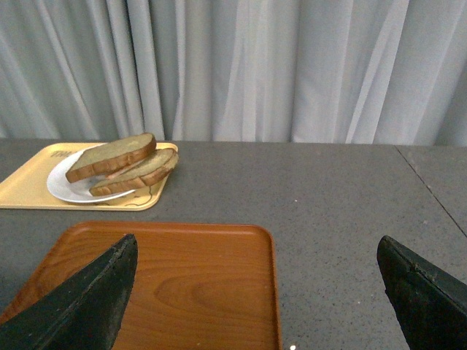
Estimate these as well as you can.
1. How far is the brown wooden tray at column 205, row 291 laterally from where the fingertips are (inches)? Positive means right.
-1.7
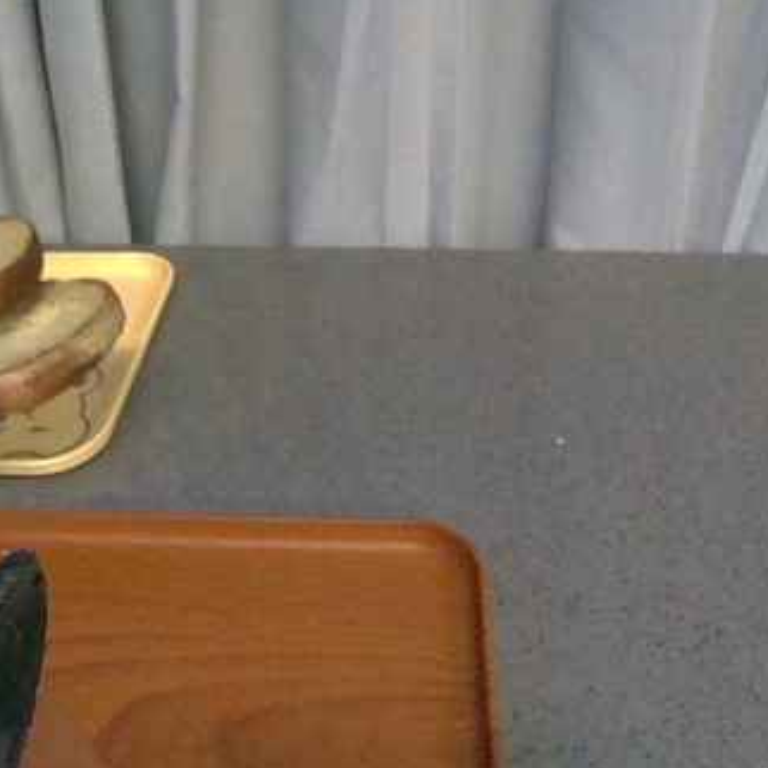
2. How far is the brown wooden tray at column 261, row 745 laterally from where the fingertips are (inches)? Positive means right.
-1.8
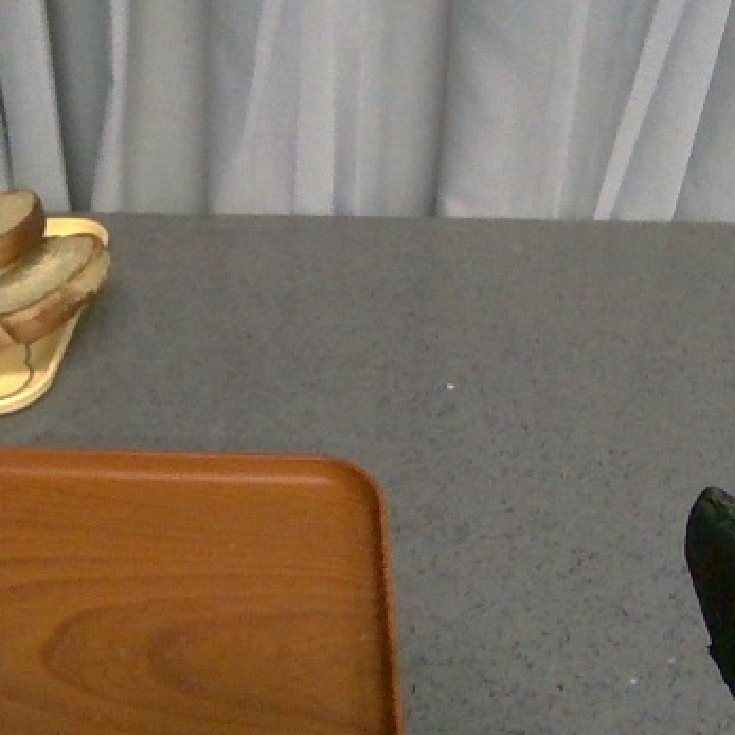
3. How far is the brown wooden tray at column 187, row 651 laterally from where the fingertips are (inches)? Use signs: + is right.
-1.7
